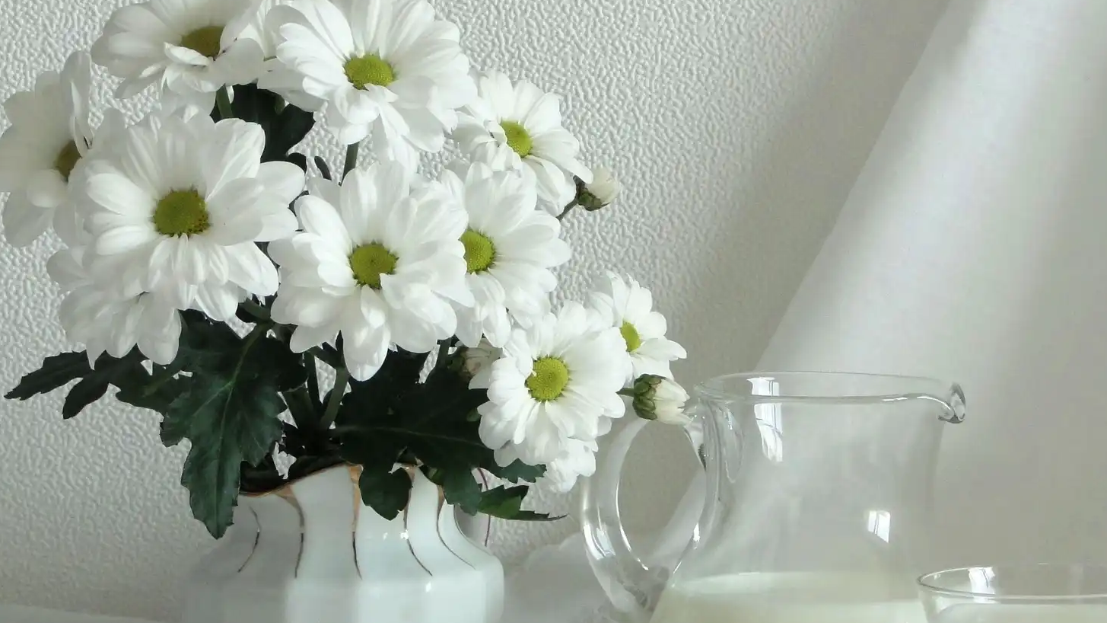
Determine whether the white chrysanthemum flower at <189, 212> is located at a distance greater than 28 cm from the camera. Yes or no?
Yes
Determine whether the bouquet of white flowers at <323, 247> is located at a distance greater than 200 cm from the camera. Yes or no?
No
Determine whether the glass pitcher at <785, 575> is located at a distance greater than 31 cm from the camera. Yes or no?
Yes
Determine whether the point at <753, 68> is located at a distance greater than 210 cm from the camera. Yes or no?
No
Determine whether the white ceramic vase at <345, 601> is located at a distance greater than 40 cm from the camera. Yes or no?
Yes
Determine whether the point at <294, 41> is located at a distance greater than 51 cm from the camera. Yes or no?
Yes
